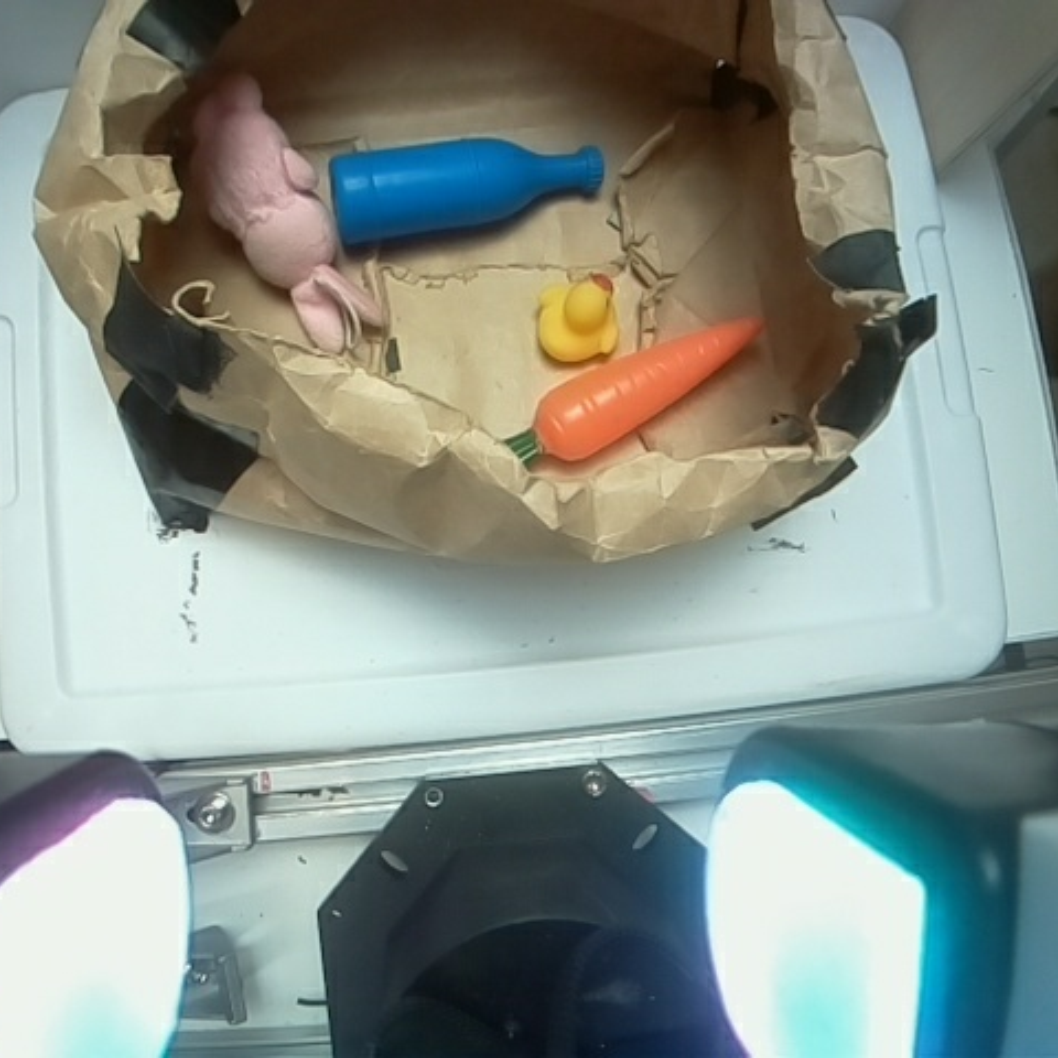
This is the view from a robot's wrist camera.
Input: If an outpainting tool extended the scene outward past the carrot @ x=651, y=386, away from the bottle @ x=463, y=186, which border would grow, left or right?
Output: right
Input: Would the left-right distance between the carrot @ x=651, y=386 and the bottle @ x=463, y=186 start shrinking if the carrot @ x=651, y=386 rolled toward the right of the picture?
Output: no
